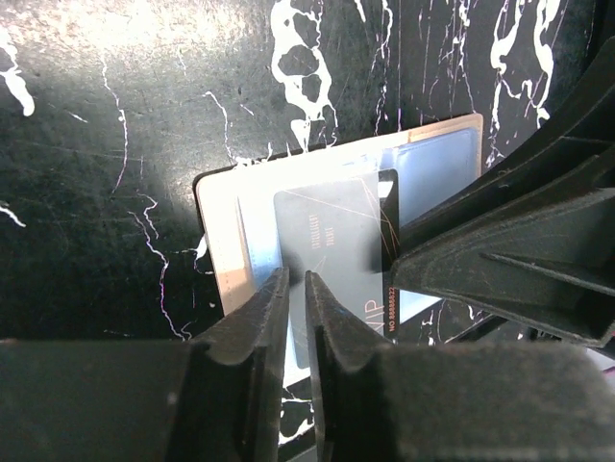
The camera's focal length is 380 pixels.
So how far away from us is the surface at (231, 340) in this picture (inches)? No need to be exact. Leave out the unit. 3
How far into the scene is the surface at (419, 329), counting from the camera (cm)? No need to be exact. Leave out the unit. 23
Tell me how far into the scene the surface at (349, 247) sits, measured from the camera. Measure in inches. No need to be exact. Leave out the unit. 7
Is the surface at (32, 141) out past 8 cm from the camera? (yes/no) Yes.
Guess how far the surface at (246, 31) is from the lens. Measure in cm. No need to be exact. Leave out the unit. 13
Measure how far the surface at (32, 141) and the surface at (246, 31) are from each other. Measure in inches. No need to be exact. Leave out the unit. 3
